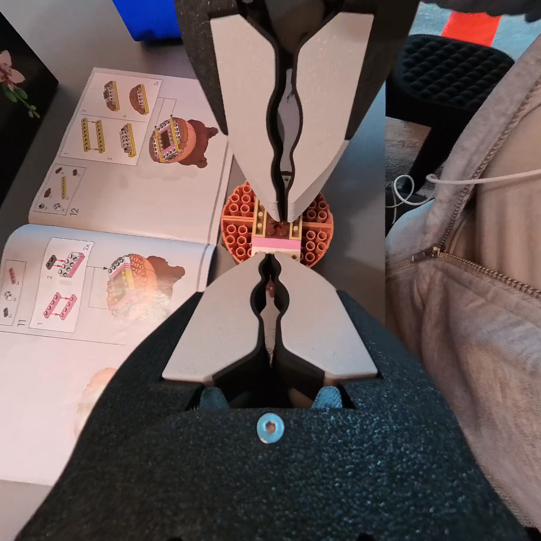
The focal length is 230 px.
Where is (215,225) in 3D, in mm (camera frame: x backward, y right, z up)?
(-218, -53, 44)

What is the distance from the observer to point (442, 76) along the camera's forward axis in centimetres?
29.2

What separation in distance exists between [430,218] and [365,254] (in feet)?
0.19

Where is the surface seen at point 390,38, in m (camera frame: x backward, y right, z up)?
(-0.085, 0.045, 0.087)

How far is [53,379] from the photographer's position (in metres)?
0.18

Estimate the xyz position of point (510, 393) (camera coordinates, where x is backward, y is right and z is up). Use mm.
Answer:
(-103, 109, -56)

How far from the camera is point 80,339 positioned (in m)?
0.19

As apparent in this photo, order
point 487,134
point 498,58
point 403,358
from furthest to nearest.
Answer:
point 498,58 → point 487,134 → point 403,358

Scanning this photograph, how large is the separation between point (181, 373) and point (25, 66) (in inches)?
13.57

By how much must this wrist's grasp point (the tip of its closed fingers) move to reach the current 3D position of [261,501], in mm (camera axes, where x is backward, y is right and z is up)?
(104, -2, -50)

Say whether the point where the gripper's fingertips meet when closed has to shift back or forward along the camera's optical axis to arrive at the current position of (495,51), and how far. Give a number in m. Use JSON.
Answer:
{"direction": "forward", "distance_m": 0.164}

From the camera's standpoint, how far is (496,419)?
0.11 metres

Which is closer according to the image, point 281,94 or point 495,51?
point 281,94

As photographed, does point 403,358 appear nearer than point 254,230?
Yes

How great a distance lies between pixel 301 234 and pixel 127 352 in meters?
0.17

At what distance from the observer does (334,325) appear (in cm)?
7.9

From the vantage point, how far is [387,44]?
0.283ft

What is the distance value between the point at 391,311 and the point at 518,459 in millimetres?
131

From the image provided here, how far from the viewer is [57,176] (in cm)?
22.6

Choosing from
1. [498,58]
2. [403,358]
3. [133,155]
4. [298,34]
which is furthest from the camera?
[498,58]

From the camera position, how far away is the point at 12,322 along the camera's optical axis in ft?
0.62

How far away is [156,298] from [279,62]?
18.2cm

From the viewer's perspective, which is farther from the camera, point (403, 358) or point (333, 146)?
point (333, 146)

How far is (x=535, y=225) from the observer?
4.50 inches

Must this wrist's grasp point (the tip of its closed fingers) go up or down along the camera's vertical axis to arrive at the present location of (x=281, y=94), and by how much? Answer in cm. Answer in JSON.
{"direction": "up", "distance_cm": 7.7}

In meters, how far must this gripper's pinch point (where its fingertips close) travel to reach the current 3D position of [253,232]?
0.02

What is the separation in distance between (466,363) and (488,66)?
0.41 meters
